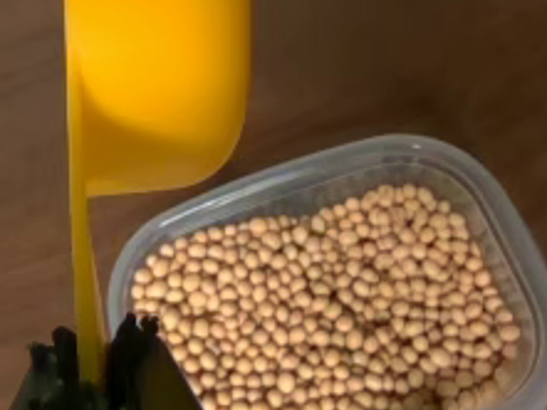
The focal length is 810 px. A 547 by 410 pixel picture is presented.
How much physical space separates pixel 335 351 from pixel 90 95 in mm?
241

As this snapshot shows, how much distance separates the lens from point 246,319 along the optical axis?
335 millimetres

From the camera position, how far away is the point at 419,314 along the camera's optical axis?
1.137 ft

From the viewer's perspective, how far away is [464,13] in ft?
1.397

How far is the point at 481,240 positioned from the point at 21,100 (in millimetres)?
264

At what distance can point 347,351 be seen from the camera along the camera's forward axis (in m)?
0.335

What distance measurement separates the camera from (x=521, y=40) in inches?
16.38

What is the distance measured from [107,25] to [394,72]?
0.331 meters

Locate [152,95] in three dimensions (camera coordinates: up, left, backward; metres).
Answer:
(0.015, 0.016, -0.107)

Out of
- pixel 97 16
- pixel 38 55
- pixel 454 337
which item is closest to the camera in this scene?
pixel 97 16

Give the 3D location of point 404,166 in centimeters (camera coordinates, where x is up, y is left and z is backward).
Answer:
(1.6, -4.9, -34.0)

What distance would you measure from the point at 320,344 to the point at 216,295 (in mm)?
44

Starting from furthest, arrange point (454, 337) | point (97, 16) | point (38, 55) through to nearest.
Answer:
point (38, 55), point (454, 337), point (97, 16)

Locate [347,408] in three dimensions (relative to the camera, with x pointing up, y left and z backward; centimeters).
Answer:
(-7.5, -2.5, -32.2)

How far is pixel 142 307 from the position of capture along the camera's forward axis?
332 millimetres

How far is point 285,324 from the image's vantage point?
33.4 centimetres

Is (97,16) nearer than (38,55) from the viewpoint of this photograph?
Yes

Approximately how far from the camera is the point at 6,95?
0.458 metres

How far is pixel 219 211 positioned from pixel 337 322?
63 mm

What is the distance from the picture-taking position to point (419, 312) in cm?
34.8

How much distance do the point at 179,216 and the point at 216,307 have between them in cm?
4.0
